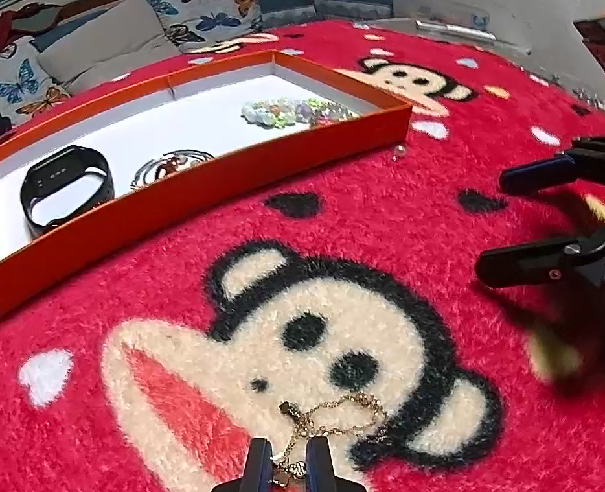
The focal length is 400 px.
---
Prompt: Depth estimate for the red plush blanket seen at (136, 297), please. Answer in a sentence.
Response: It's about 0.178 meters away.

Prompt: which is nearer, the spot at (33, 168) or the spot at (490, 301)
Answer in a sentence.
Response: I'd say the spot at (490, 301).

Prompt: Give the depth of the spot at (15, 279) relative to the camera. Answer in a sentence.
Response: The spot at (15, 279) sits about 0.167 meters away.

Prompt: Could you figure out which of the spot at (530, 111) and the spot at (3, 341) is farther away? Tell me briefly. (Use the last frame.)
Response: the spot at (530, 111)

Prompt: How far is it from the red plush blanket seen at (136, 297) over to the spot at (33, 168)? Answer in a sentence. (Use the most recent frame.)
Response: The distance is about 0.151 meters.

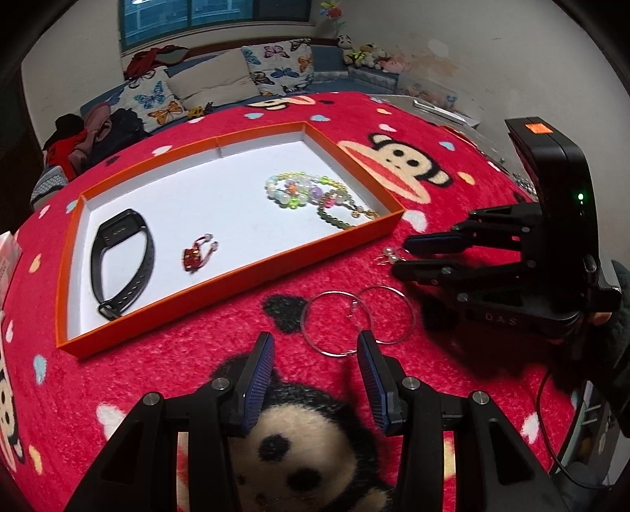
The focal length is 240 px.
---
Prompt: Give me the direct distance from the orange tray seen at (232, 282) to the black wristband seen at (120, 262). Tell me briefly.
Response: Straight line: 0.124 meters.

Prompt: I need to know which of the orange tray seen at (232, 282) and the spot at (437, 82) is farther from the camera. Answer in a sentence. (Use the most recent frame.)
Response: The spot at (437, 82) is the more distant one.

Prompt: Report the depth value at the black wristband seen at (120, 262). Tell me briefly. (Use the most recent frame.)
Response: 0.165 meters or so.

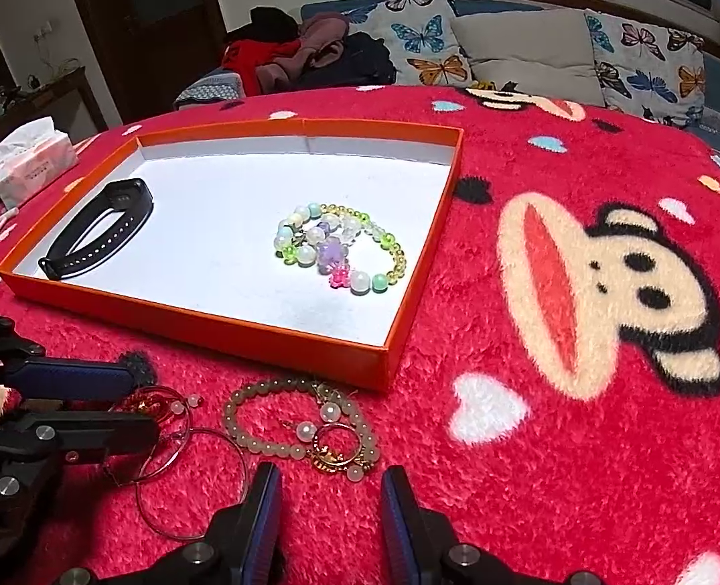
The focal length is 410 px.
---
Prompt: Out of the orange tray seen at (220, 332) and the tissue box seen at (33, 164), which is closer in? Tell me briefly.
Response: Going with the orange tray.

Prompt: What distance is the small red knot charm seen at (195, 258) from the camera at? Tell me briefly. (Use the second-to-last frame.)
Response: Close to 0.167 meters.

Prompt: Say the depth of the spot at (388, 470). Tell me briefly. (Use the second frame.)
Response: Maybe 0.107 meters.

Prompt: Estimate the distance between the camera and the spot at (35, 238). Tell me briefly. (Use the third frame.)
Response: Estimated at 0.259 meters.

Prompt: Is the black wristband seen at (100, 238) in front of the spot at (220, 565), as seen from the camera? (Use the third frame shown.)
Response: No.

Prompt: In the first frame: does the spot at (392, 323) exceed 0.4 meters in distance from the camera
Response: No.

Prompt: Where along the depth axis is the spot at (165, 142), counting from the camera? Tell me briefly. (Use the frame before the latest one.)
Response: Somewhere near 0.288 meters.

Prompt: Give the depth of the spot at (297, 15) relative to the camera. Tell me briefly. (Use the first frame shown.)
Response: 2.183 meters from the camera.

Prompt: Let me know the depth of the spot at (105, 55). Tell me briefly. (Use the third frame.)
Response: 1.851 meters, roughly.

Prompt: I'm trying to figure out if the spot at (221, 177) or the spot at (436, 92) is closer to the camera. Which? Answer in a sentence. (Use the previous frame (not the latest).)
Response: The spot at (221, 177) is closest.

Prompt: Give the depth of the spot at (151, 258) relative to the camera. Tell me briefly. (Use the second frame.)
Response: Depth: 0.162 meters.

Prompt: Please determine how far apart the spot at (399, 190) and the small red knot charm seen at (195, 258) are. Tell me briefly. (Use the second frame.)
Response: Best guess: 0.228 meters.

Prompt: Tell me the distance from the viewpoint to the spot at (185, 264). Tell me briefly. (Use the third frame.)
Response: 0.231 meters, roughly.

